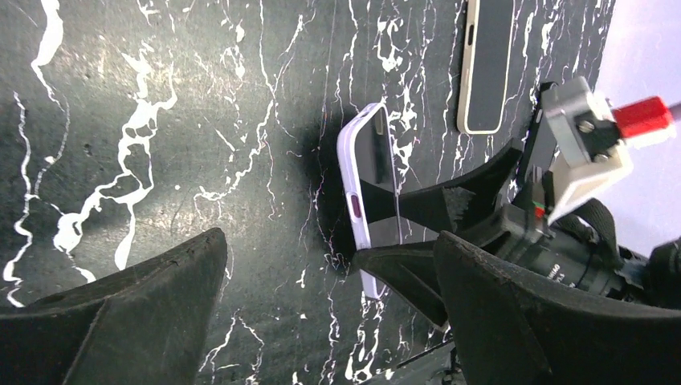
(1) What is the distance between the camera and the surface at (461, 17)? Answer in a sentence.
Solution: From where the picture was taken, the surface at (461, 17) is about 34.0 centimetres away.
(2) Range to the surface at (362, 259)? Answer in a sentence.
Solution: In this image, the depth of the surface at (362, 259) is roughly 25.7 centimetres.
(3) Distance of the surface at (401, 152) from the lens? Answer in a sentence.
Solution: The camera depth at the surface at (401, 152) is 32.5 centimetres.
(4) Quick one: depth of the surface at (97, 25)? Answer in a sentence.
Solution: In this image, the depth of the surface at (97, 25) is roughly 16.8 centimetres.
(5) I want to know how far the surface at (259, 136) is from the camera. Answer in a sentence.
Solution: From the viewpoint of this photo, the surface at (259, 136) is 23.3 centimetres away.
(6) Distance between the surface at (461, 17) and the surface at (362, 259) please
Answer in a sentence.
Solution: As the crow flies, the surface at (461, 17) to the surface at (362, 259) is 26.1 centimetres.
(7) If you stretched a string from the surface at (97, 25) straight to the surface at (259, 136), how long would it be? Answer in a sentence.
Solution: From the surface at (97, 25) to the surface at (259, 136) it is 10.3 centimetres.
